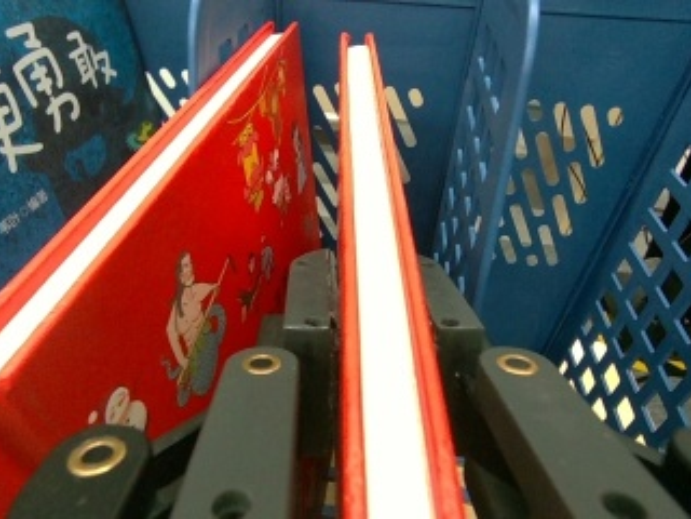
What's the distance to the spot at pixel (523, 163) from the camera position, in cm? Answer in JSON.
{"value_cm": 21.6}
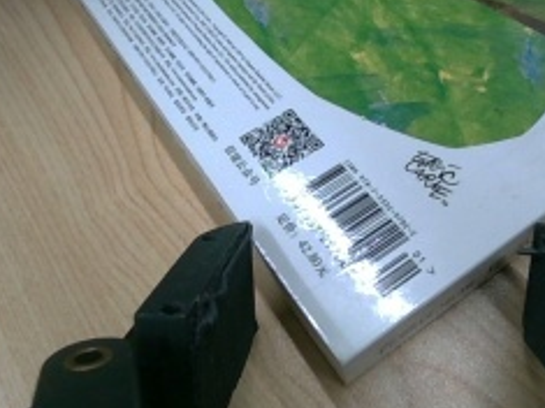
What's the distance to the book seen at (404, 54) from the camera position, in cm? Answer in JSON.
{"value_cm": 12.3}
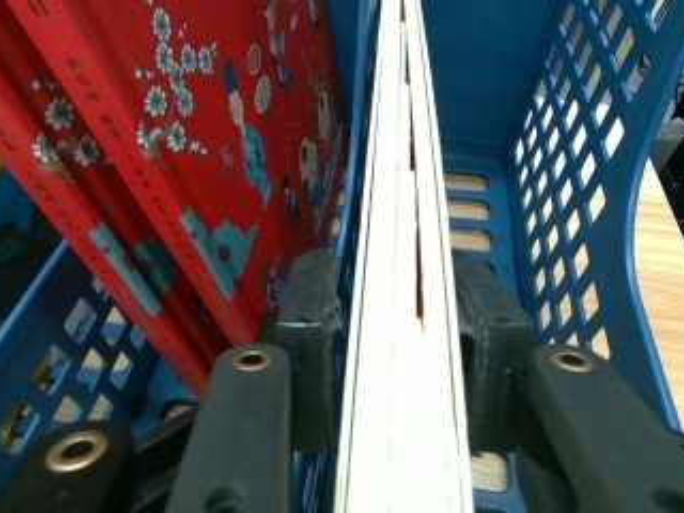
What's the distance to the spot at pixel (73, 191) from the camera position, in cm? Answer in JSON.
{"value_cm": 10.2}
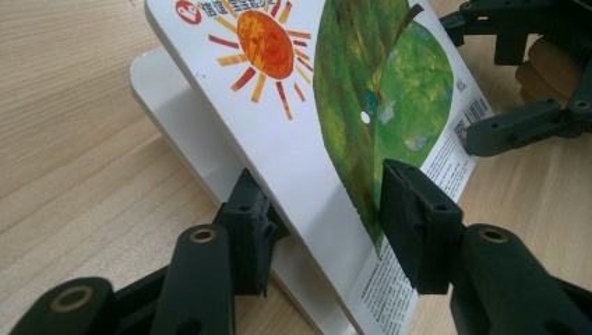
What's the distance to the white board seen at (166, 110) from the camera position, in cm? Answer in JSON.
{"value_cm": 9.5}
